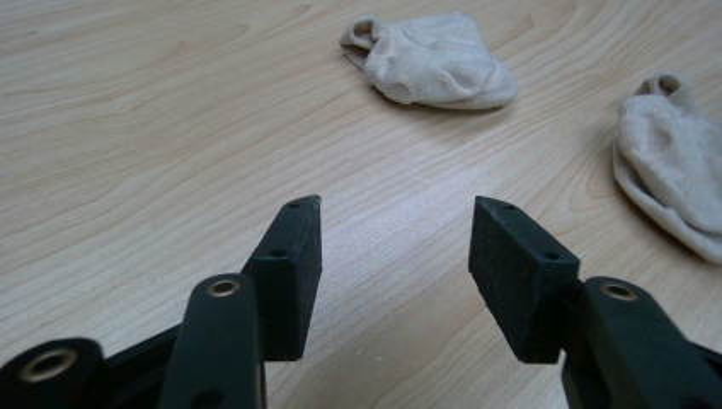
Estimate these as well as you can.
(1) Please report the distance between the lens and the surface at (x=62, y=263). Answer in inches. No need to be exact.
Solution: Approx. 6 inches.
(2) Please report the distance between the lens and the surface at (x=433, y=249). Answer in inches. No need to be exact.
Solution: Approx. 6 inches.
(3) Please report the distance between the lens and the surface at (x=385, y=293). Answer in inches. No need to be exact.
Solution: Approx. 6 inches.
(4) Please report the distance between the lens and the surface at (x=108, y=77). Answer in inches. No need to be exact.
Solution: Approx. 9 inches.
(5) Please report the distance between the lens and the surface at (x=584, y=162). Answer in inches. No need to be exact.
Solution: Approx. 8 inches.
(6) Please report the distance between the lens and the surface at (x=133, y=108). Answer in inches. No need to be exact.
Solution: Approx. 8 inches.
